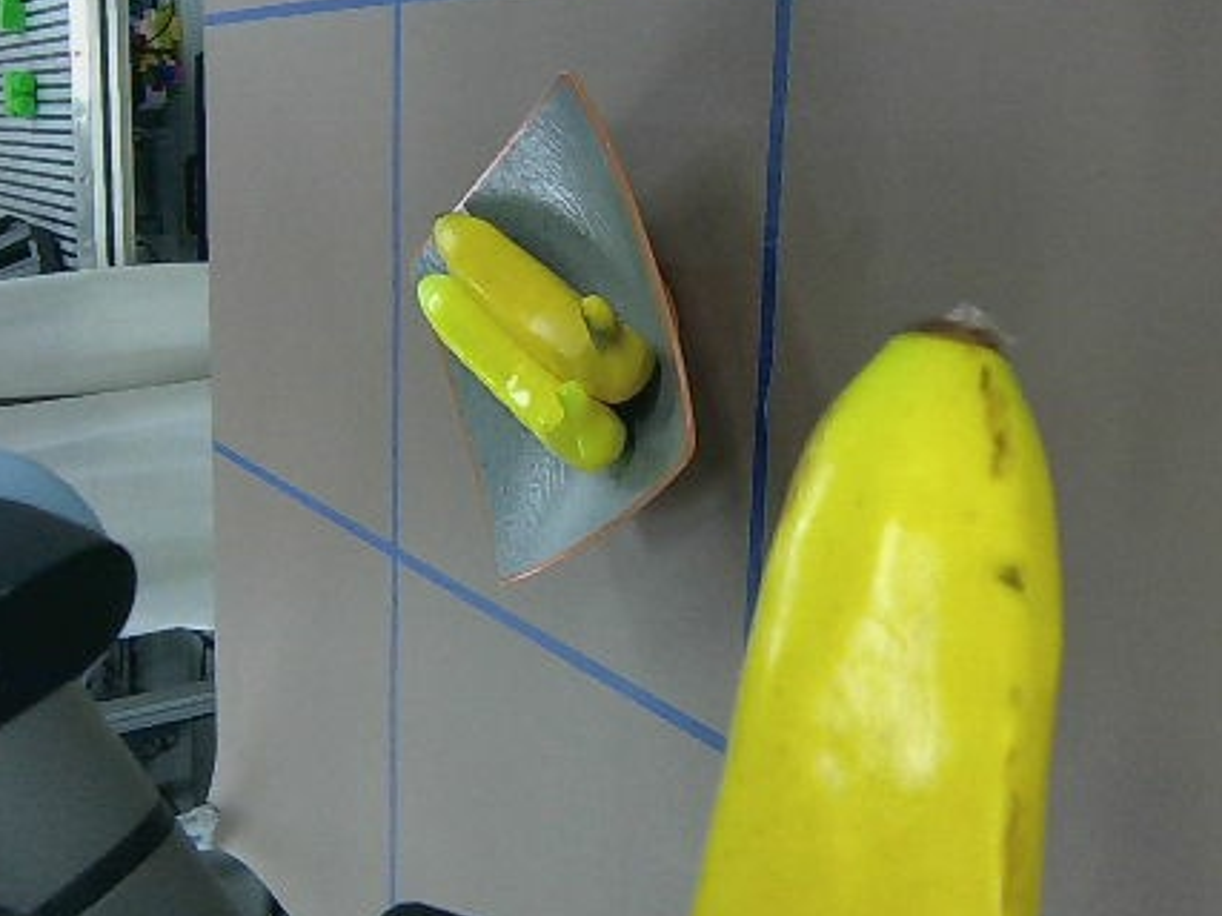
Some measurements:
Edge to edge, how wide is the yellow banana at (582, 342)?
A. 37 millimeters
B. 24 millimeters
A
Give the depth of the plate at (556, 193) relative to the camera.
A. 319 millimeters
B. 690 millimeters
B
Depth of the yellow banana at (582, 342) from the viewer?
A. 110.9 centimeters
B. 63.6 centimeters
B
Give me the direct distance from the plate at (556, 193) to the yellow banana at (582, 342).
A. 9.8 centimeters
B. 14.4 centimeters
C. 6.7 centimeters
A
